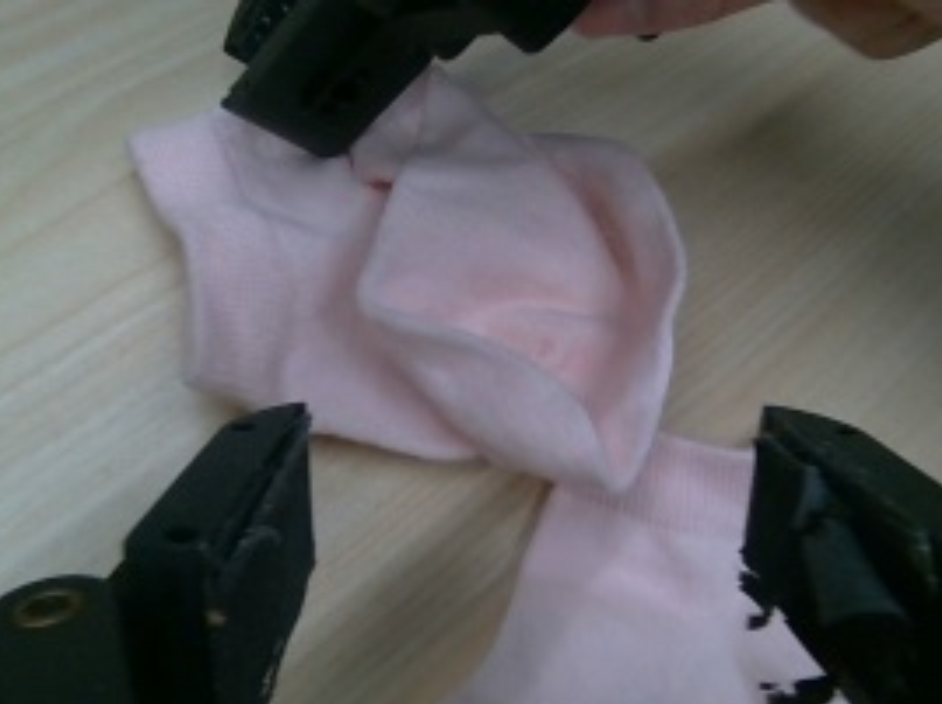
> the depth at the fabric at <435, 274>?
156 mm
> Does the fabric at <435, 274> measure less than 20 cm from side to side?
yes
